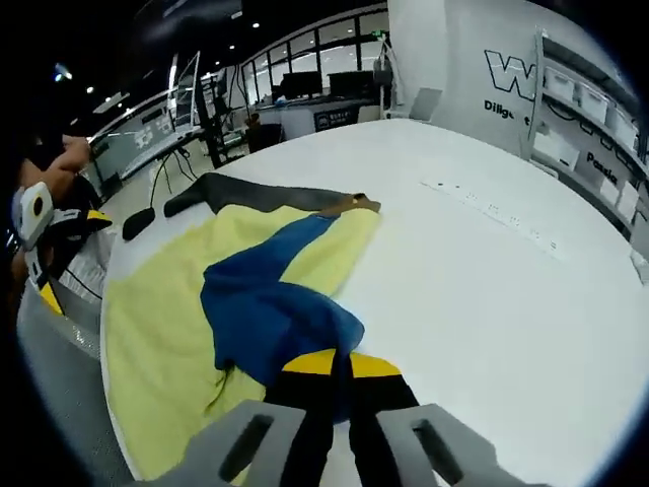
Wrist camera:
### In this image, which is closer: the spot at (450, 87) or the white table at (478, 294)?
the white table at (478, 294)

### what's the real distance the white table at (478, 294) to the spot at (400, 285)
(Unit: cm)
9.2 cm

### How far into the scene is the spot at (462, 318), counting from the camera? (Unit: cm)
17.9 cm

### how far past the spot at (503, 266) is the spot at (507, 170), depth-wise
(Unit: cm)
28.9 cm

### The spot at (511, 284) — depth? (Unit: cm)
19.4 cm

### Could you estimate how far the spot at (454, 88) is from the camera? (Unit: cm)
145.6 cm

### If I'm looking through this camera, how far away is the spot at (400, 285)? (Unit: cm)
22.2 cm

